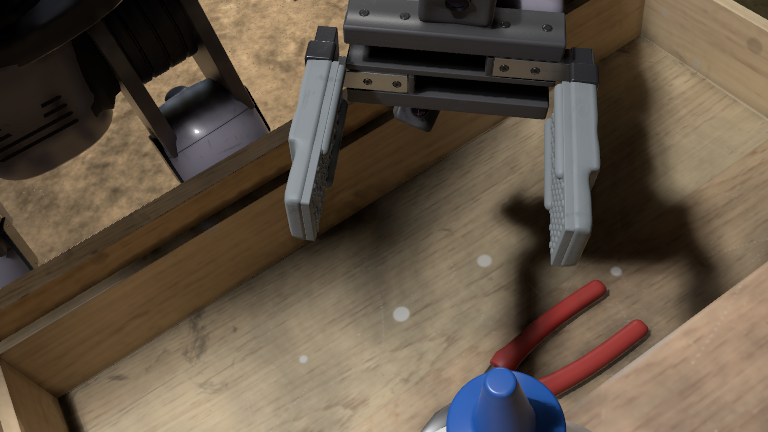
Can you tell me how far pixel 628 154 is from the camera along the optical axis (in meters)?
0.601

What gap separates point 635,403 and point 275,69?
1633mm

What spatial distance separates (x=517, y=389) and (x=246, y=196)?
40.9cm

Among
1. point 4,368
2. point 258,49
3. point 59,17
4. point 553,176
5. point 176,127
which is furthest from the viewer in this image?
point 258,49

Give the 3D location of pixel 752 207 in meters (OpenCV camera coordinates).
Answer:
(0.280, -0.006, 0.552)

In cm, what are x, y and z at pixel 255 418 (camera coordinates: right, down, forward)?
(-9.2, 14.6, 52.1)

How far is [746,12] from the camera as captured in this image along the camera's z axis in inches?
22.16

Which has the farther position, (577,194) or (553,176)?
(553,176)

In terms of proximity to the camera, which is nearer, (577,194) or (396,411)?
(577,194)

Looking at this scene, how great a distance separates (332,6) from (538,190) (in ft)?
4.874

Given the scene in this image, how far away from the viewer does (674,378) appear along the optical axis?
32.6cm

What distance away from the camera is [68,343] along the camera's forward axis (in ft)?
1.728

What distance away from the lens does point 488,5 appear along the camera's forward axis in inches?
11.71

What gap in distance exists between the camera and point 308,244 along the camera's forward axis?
604mm

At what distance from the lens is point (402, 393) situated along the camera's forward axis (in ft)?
1.684

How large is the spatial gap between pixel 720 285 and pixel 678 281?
0.028 meters

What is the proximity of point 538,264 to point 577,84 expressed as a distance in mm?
270

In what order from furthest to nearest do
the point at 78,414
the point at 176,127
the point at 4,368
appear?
1. the point at 176,127
2. the point at 78,414
3. the point at 4,368

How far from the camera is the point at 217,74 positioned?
0.797 meters

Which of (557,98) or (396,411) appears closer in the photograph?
(557,98)

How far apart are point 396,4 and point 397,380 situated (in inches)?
11.49

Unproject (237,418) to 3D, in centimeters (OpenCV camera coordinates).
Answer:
(-10.6, 14.6, 52.4)

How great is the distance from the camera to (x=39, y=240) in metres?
1.640
